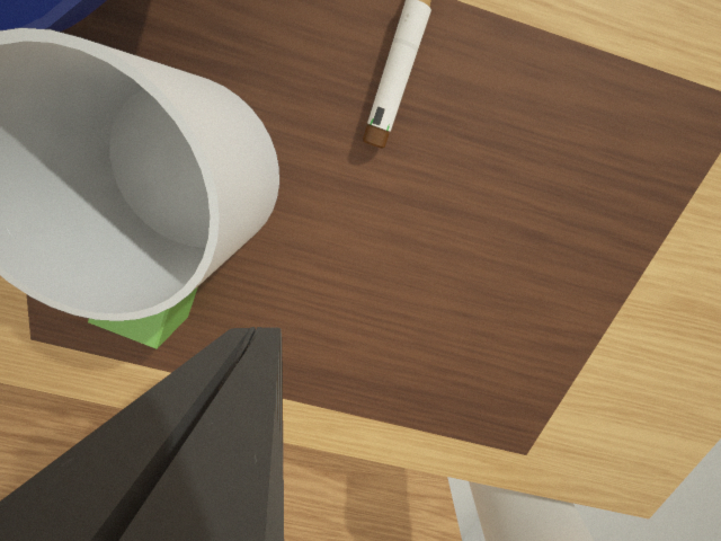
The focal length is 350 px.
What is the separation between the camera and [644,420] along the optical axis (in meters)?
0.247

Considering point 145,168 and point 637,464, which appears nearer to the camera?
point 145,168

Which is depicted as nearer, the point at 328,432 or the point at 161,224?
the point at 161,224

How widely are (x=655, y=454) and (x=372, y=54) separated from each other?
1.101 ft

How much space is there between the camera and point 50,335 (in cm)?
22.9

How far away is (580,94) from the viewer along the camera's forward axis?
0.556 feet

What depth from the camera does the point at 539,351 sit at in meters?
0.225

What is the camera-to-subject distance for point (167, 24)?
16.2cm

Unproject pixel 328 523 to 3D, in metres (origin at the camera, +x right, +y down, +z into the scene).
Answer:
(-0.050, 0.395, 0.540)

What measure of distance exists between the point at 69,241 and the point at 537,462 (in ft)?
1.071

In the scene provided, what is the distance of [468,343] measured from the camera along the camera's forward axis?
224 mm

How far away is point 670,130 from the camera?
6.88 inches

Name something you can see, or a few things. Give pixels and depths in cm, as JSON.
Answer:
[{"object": "mug", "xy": [121, 176], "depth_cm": 18.5}, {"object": "marker", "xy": [397, 71], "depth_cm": 15.7}]

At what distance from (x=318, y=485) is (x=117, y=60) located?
0.653 m

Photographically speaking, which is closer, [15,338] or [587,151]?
[587,151]

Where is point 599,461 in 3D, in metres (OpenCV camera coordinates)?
(0.182, 0.145, 0.262)

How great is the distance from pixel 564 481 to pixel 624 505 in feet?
0.195

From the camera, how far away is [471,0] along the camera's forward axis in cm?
15.7
